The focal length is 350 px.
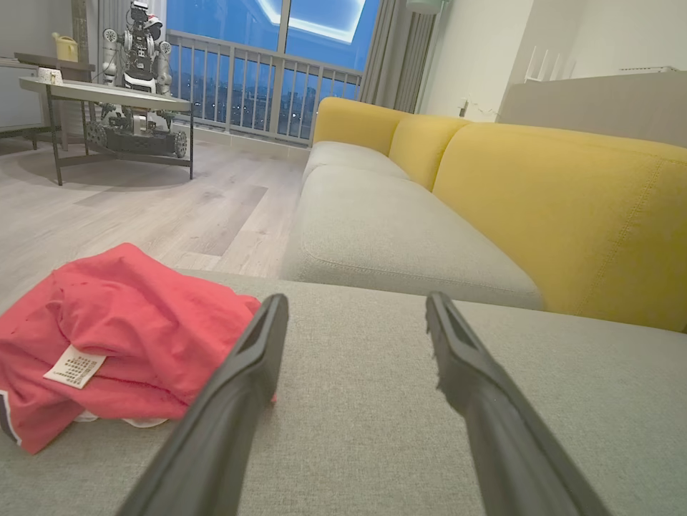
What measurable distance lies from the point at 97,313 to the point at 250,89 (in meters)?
3.397

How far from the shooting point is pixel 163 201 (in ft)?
5.464

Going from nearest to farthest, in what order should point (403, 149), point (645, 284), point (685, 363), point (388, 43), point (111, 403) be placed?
1. point (111, 403)
2. point (685, 363)
3. point (645, 284)
4. point (403, 149)
5. point (388, 43)

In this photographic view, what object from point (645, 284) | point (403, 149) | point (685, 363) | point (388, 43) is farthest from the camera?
point (388, 43)

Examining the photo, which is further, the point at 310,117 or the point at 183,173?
the point at 310,117

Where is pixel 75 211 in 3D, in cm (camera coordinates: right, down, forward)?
(-107.2, -18.7, 139.2)

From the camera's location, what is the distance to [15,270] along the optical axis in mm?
976

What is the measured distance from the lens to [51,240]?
1159 mm

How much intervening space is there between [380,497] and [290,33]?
357.2 centimetres

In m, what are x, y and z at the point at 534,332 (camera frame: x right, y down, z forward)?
(0.250, 0.099, 0.456)

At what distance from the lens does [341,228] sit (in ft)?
2.497

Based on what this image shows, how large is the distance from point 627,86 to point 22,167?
2.587 meters

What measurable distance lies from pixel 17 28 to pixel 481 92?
8.986 ft

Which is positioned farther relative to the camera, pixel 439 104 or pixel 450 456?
pixel 439 104

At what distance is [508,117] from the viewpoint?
5.227 ft

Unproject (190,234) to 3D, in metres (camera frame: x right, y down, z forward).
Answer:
(-0.603, -0.092, 1.389)

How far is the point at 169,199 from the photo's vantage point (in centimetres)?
169.8

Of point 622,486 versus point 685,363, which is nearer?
point 622,486

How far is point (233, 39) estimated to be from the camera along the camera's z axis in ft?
9.945

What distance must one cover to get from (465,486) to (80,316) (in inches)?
11.67

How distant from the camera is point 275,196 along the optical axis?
6.804 ft

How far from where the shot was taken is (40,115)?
1944 mm

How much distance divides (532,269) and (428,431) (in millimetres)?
671
